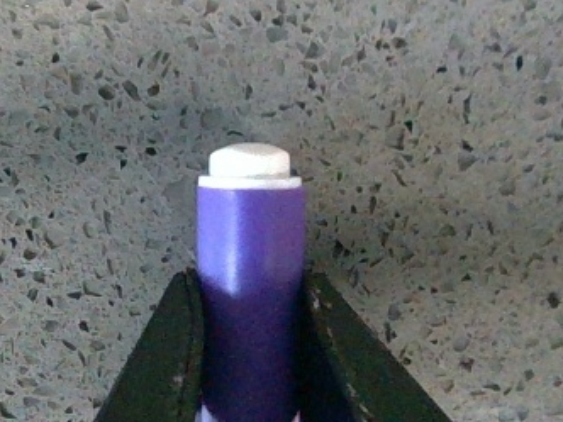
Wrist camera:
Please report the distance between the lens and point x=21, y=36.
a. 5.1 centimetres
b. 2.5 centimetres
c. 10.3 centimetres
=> c
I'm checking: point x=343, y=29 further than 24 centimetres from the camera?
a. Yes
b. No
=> b
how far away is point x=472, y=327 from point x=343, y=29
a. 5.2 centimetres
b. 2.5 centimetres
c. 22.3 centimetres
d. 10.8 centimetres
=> a
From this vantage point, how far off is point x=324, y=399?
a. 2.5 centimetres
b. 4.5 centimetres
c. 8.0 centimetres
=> c
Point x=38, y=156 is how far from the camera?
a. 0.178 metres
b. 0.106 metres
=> b
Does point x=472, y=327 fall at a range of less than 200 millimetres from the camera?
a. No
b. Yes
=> b
